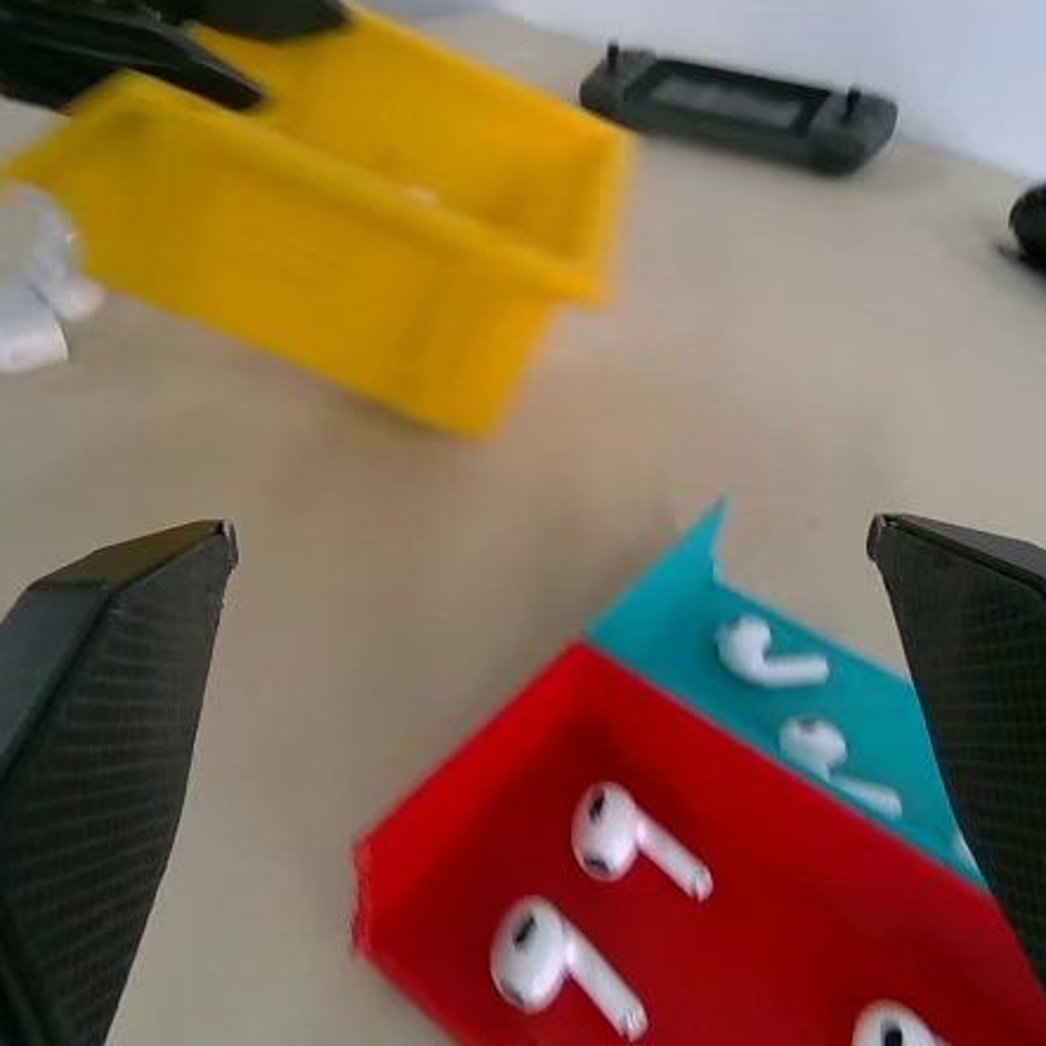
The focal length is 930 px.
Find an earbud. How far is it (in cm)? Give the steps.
Pixel: (615, 832)
Opposite edges: (614, 879), (663, 827)
Apparent span = sqrt((663 - 614)^2 + (879 - 827)^2) = 71 px
True span ≈ 1.7 cm
Depth = focal length * true span / apparent span = 930 * 1.7 / 71 = 22.3 cm
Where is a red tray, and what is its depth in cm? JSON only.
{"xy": [768, 950], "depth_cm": 21.2}
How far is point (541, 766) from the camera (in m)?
0.24
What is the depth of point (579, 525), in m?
0.32
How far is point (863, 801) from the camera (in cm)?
21.6
